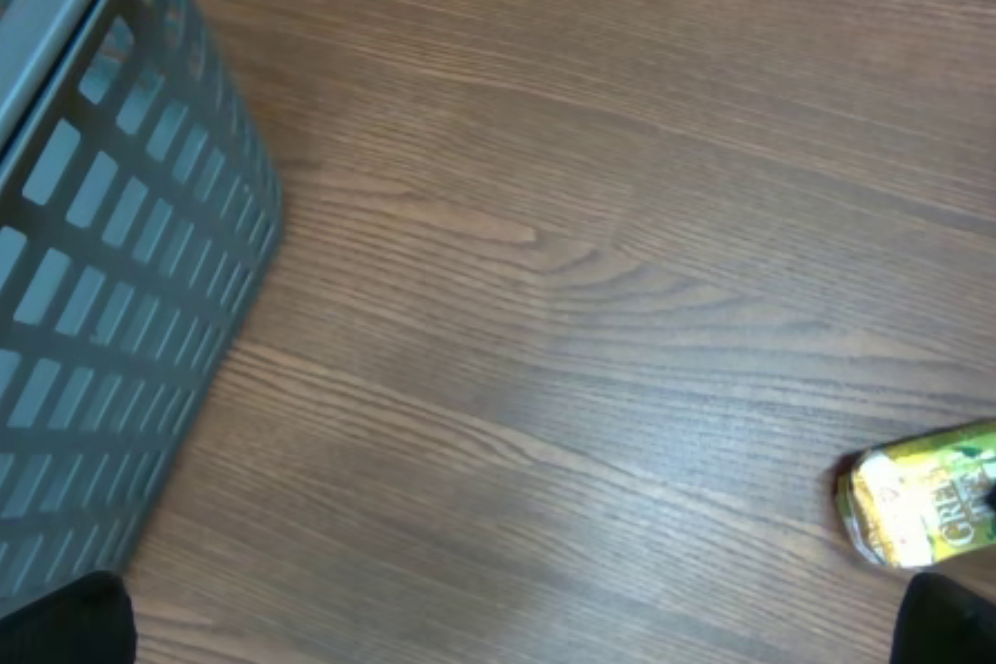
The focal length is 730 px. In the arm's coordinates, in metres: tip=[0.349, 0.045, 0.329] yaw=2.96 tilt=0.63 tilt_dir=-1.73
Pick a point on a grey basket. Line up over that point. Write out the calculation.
Grey basket: pixel (34, 190)
Where the gripper would land: (504, 517)
Offset right in the image: about -0.143 m
Offset up in the image: about 0.104 m
Image right, in the arm's axes = (cos(yaw), sin(yaw)) = (cos(2.96), sin(2.96)) = (-0.984, 0.181)
Image up, in the arm's axes = (-sin(yaw), cos(yaw)) = (-0.181, -0.984)
Move = offset right * image right + offset up * image up = -0.143 * (-0.984, 0.181) + 0.104 * (-0.181, -0.984) = (0.122, -0.128) m
New position = tip + move = (0.349, 0.045) + (0.122, -0.128) = (0.471, -0.083) m
Distance to move = sqrt(0.122^2 + (-0.128)^2) = 0.177 m
Lined up before moving (within 0.02 m)? 0.177 >= 0.02, so no
